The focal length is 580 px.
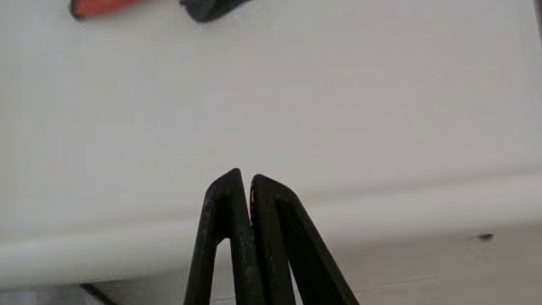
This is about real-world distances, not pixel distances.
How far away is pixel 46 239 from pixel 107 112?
3.58 inches

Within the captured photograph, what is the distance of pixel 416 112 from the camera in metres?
0.379

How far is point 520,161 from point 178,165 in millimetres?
212

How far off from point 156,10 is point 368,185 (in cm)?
18.1

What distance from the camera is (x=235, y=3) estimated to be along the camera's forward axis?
1.263 ft

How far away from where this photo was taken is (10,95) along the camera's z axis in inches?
14.69

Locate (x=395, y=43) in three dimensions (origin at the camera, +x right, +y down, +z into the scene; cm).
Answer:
(7.8, -6.8, 38.9)

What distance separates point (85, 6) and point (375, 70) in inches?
7.45

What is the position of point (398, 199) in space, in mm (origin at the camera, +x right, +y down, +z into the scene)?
(77, 29, 364)

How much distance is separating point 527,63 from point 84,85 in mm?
283

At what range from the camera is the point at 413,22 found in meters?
0.393

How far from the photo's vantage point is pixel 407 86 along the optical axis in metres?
0.383

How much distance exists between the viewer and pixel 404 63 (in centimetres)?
38.6

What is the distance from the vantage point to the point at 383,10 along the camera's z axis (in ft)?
1.294

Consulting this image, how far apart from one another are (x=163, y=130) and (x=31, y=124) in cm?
8.8

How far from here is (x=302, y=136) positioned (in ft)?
1.225

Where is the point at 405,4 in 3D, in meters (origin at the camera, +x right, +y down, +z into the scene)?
(0.085, -0.094, 0.396)

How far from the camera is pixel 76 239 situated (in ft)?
1.155
